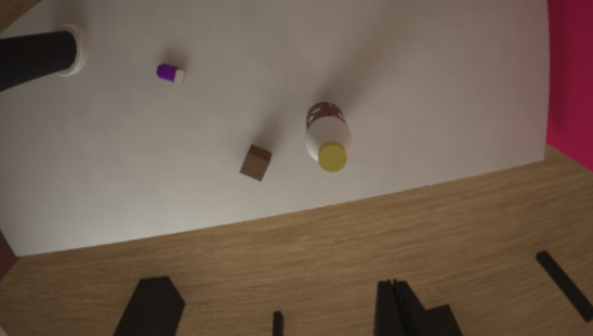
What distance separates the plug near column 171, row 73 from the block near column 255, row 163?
7.5 in.

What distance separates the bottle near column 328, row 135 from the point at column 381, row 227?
53.8 in.

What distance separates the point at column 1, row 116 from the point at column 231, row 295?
64.5 in.

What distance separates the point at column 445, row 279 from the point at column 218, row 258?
55.0 in.

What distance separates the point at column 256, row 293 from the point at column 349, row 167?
60.8 in.

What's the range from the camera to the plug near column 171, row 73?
17.2 in.

